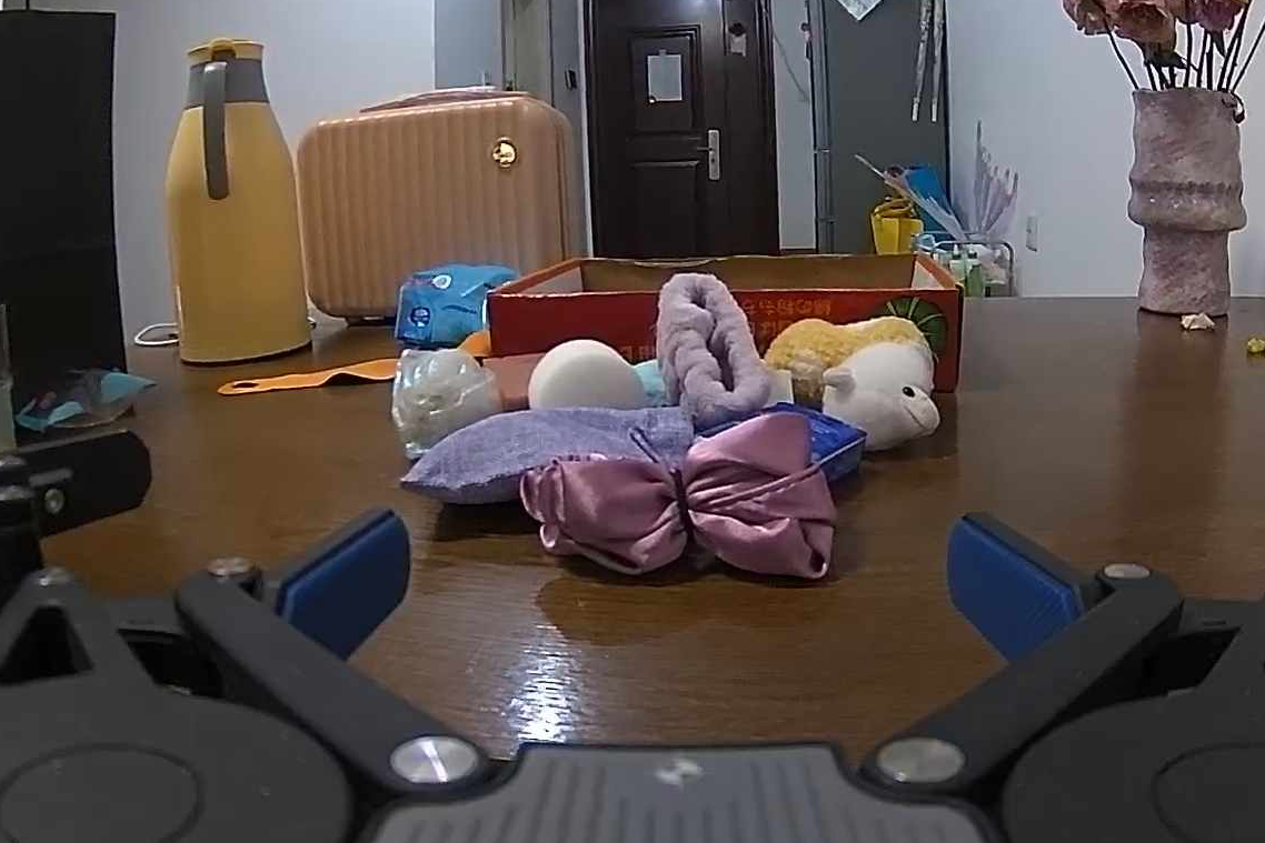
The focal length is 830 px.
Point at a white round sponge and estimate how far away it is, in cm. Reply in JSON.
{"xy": [583, 375], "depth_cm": 43.3}
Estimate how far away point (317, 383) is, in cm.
61.0
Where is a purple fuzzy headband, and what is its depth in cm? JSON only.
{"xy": [714, 351], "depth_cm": 44.0}
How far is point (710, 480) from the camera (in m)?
0.308
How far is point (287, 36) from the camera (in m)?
2.974
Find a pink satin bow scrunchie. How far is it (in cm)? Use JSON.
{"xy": [691, 501], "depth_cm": 30.7}
